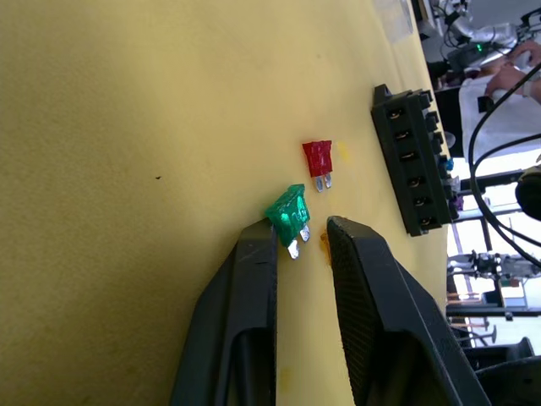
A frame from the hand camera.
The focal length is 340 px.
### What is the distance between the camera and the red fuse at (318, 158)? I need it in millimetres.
Close to 133mm.

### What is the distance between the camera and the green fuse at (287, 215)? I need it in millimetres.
Close to 100mm.

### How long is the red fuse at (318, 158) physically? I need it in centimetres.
About 2.0cm.

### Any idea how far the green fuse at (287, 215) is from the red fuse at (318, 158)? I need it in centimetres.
Somewhere around 4.2cm.

